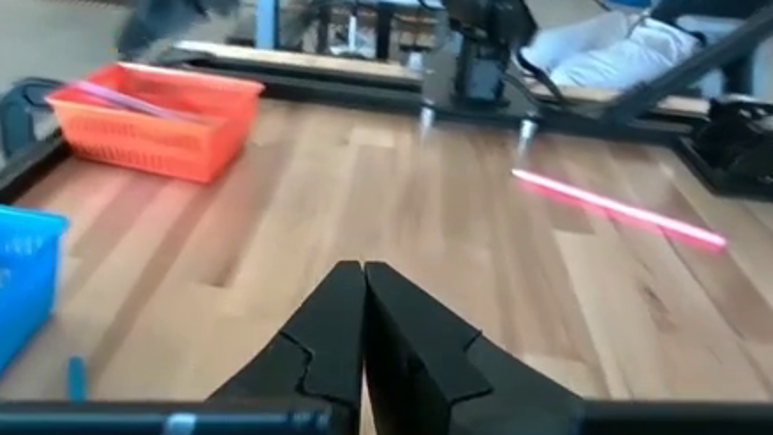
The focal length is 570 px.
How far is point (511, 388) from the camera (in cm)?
6.0
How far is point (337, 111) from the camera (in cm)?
63.6
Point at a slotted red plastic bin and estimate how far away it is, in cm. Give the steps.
Pixel: (184, 148)
Opposite edges: (47, 100), (247, 135)
Apparent span = √((247 - 47)² + (135 - 100)²) = 203 px
Real span ≈ 16.8 cm
Depth = focal length · real span / apparent span = 570 · 16.8 / 203 = 47.2 cm
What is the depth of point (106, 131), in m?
0.47
